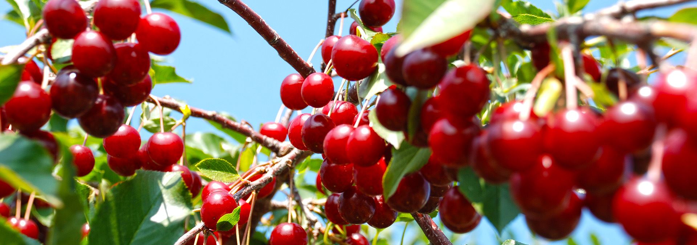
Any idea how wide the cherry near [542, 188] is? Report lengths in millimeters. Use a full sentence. Measured across, the cherry near [542, 188] comes to 21 millimeters.
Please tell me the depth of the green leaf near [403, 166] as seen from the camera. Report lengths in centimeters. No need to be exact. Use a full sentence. From the lens, the green leaf near [403, 166] is about 34 centimeters away.
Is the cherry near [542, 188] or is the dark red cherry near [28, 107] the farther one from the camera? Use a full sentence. Of the cherry near [542, 188] and the dark red cherry near [28, 107], the one with the larger depth is the dark red cherry.
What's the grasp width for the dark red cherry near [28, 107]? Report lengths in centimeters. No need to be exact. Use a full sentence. The physical width of the dark red cherry near [28, 107] comes out to 2 centimeters.
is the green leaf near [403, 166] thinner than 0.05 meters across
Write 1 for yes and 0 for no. 1
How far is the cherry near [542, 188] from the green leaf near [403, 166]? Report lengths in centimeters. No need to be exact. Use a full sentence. The distance of the cherry near [542, 188] from the green leaf near [403, 166] is about 9 centimeters.
